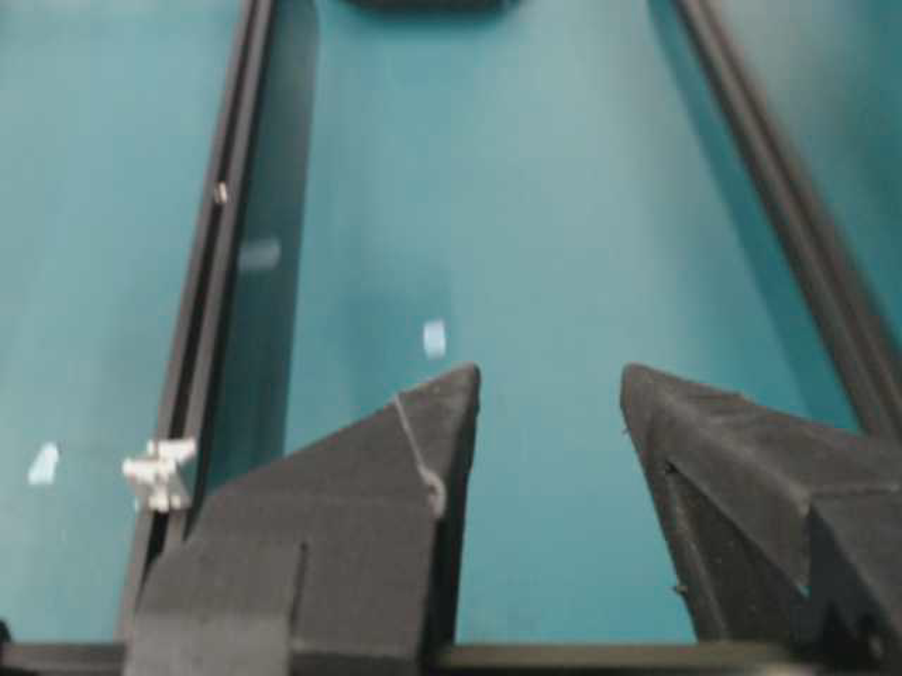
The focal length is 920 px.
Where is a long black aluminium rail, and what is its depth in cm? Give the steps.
Position in the image: (853, 330)
Endpoints: (774, 226), (823, 204)
Apparent size = √((823 − 774)² + (226 − 204)²) = 54 px
Real size ≈ 2.6 cm
Distance = focal length × real size / apparent size = 920 × 2.6 / 54 = 44.3 cm
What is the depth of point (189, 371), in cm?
40.2
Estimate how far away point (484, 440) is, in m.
0.417
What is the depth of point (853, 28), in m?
0.642
